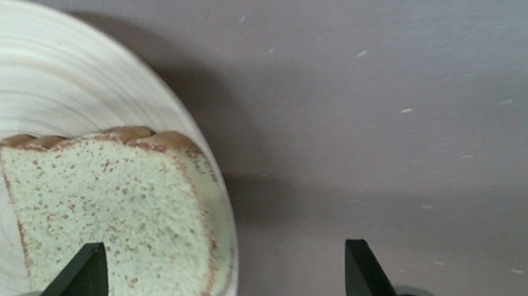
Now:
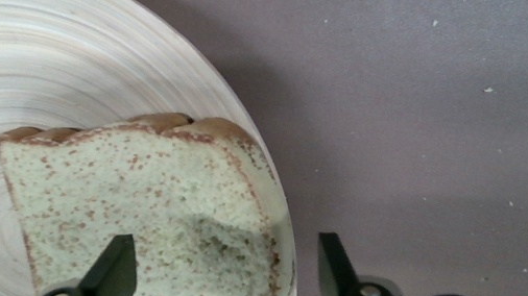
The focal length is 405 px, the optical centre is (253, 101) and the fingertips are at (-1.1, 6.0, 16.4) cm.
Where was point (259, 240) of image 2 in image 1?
[201, 230]
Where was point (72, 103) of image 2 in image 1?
[60, 116]
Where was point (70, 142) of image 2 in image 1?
[56, 148]
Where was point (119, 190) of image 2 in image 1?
[94, 188]
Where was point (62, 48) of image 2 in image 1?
[51, 71]
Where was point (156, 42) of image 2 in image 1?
[125, 69]
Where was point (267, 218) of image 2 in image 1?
[207, 212]
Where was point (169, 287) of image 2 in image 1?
[134, 268]
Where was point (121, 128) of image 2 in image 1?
[96, 138]
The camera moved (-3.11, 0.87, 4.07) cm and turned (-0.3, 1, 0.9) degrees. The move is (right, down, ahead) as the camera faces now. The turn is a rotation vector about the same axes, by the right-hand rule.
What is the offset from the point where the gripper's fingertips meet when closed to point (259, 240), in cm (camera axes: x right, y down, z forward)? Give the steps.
Match in image 1: (201, 230)
Lens distortion: small
With the camera's turn undone = (201, 230) rotated by (0.3, -1, -0.9) degrees = (196, 229)
Shift in x = 196 - 259 = -63 px
Pixels from centre = 196 - 253 = -57 px
Depth = (focal length * move right - pixels from centre * move ahead) / shift = (405 * (-3.11) - (-57) * 4.07) / (-63) = (-1259.55 - (-231.99)) / (-63) = -1027.56 / (-63) = 16.3 cm
Right of the camera = (x - centre x) * depth / focal length = (259 - 253) * 16.3 / 405 = 0.2 cm
Down from the camera = (y - centre y) * depth / focal length = (240 - 101) * 16.3 / 405 = 5.6 cm
Offset = (right, down, depth) - fingertips = (0.2, 5.6, 16.3) - (-1.1, 6.0, 16.4) = (1.3, -0.4, -0.1) cm
If I closed now, would that point be between the fingertips? yes
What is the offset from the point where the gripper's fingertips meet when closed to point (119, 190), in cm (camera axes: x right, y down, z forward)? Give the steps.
Match in image 1: (94, 188)
Lens distortion: small
With the camera's turn undone = (94, 188) rotated by (0.3, -1, -0.9) degrees = (87, 189)
Shift in x = 87 - 119 = -32 px
Pixels from centre = 87 - 253 = -166 px
Depth = (focal length * move right - pixels from centre * move ahead) / shift = (405 * (-3.11) - (-166) * 4.07) / (-32) = (-1259.55 - (-675.62)) / (-32) = -583.93 / (-32) = 18.2 cm
Right of the camera = (x - centre x) * depth / focal length = (119 - 253) * 18.2 / 405 = -6.0 cm
Down from the camera = (y - centre y) * depth / focal length = (190 - 101) * 18.2 / 405 = 4.0 cm
Offset = (right, down, depth) - fingertips = (-6.0, 4.0, 18.2) - (-1.1, 6.0, 16.4) = (-4.9, -2.0, 1.8) cm
If I closed now, would that point be between the fingertips? no
